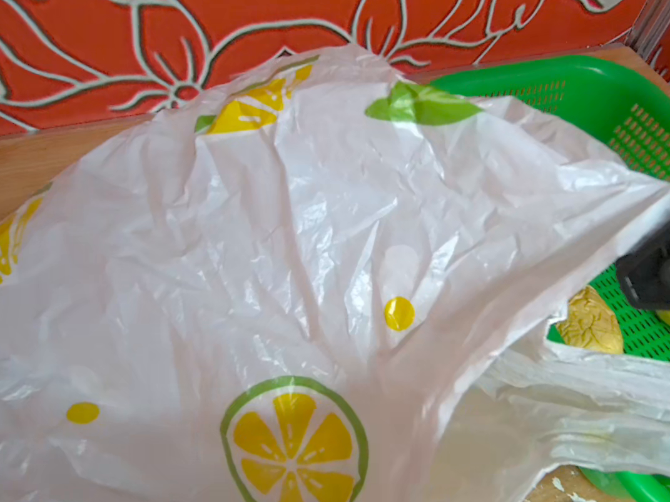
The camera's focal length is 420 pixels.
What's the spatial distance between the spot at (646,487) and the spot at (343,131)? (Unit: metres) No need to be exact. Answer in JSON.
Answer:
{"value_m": 0.23}
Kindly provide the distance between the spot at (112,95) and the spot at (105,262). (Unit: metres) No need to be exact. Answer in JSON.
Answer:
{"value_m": 0.31}
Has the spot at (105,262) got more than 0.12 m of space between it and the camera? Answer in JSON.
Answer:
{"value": true}
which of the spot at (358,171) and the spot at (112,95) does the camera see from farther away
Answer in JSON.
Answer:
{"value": "spot at (112,95)"}
